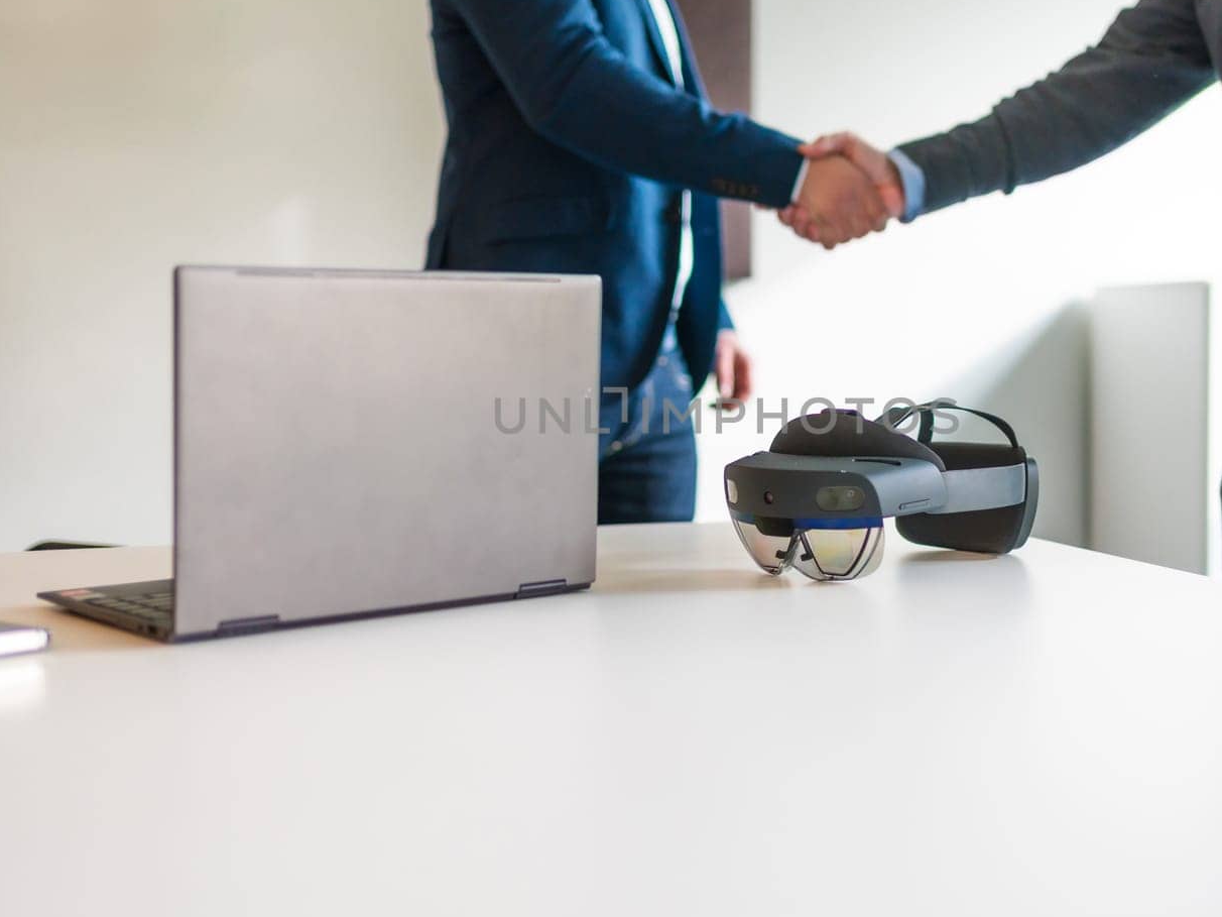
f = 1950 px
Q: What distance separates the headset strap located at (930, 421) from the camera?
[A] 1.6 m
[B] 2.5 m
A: [A]
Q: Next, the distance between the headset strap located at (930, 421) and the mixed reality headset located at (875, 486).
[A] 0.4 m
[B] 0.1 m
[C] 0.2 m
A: [C]
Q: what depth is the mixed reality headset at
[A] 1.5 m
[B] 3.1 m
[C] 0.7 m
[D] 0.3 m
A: [A]
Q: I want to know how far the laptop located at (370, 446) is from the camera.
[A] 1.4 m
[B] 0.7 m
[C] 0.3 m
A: [A]
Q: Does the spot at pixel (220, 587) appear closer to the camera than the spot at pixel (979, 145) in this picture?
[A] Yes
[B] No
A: [A]
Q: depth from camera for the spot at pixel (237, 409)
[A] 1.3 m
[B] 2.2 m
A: [A]
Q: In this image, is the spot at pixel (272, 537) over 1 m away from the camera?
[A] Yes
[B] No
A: [A]
